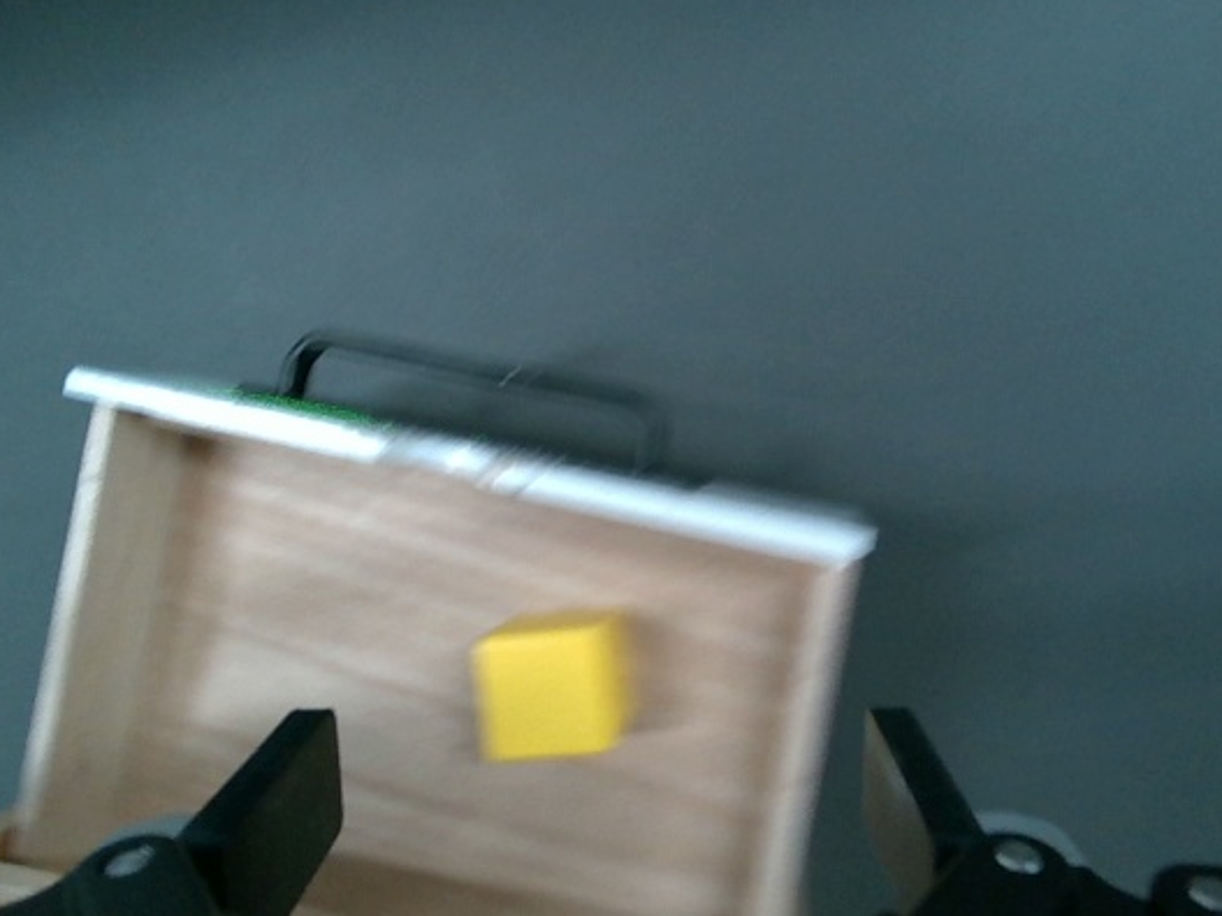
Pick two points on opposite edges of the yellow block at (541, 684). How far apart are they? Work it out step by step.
Real size ~ 6.1 cm
Edges: (479, 689), (628, 679)
Apparent size = sqrt((628 - 479)**2 + (689 - 679)**2) = 149 px
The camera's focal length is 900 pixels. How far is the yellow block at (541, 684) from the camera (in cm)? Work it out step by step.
Distance from the camera = focal length * real size / apparent size = 900 * 6.1 / 149 = 36.8 cm
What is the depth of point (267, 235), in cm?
51.2
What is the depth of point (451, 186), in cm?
49.4
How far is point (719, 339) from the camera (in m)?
0.48
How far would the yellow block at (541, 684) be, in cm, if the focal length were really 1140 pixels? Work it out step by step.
Distance from the camera = focal length * real size / apparent size = 1140 * 6.1 / 149 = 46.7 cm
